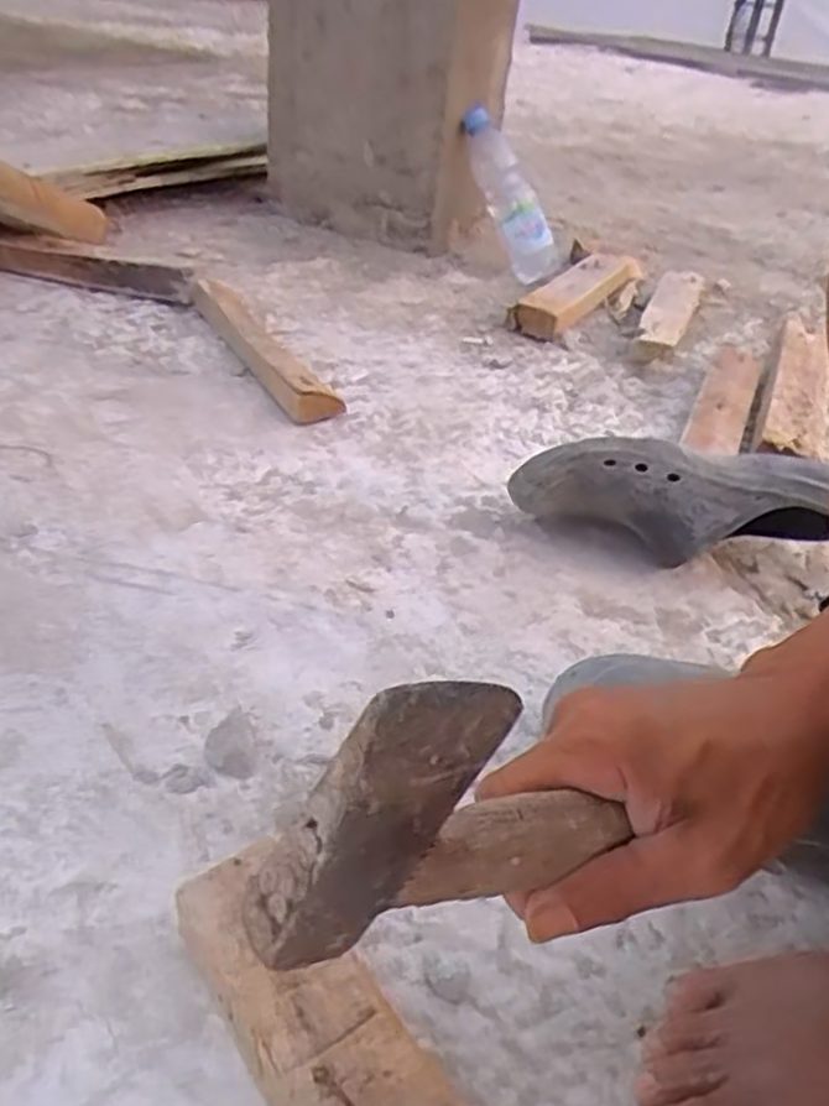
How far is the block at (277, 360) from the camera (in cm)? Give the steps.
Opposite edges: (191, 283), (328, 420)
Real span ~ 20.7 cm
Span in the image = sqrt((328 - 191)**2 + (420 - 283)**2) = 194 px
Focal length ~ 850 px
Distance from the camera = focal length * real span / span in the image = 850 * 20.7 / 194 = 90.7 cm
